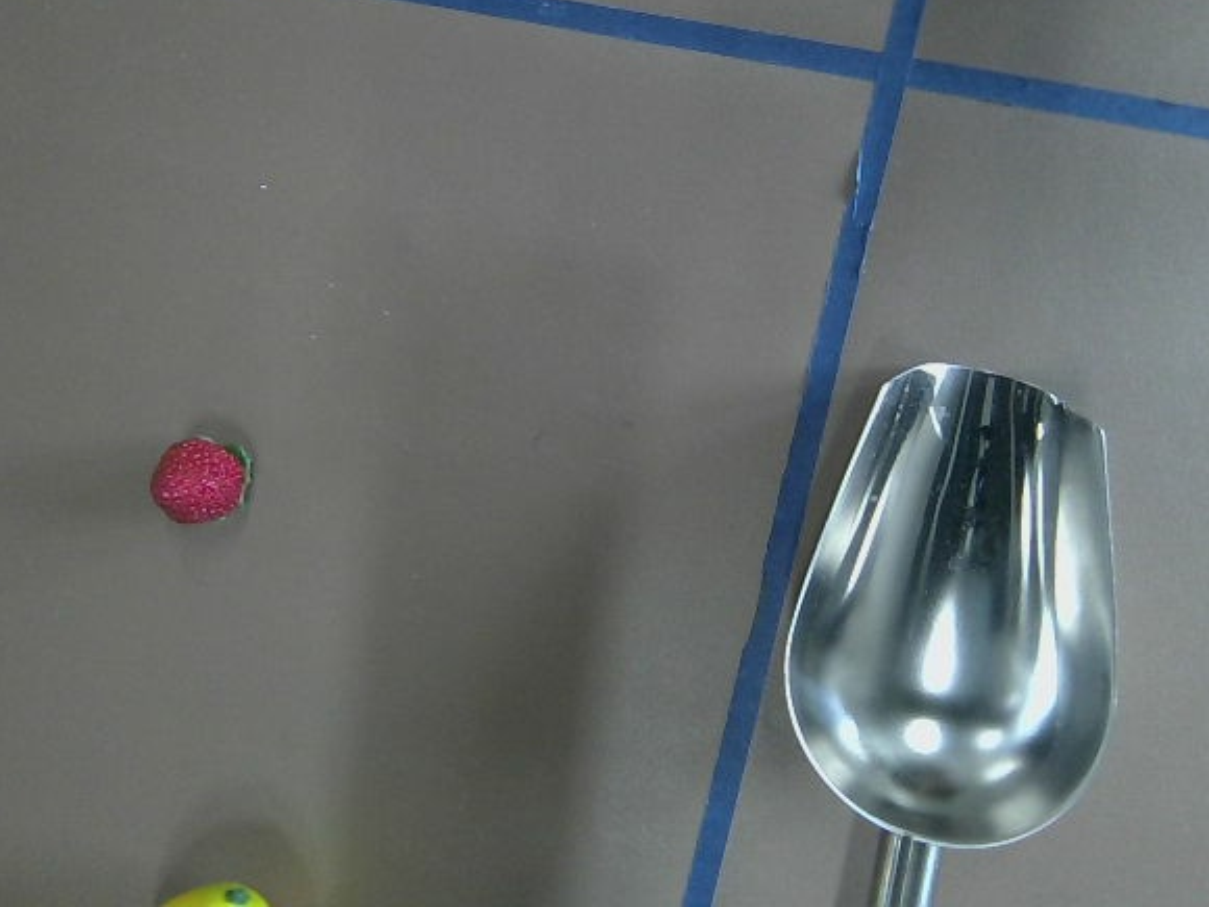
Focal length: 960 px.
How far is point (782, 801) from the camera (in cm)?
33.9
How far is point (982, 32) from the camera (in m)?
0.321
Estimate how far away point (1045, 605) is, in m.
0.305
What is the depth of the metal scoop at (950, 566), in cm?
29.8
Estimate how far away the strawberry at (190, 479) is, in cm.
32.7
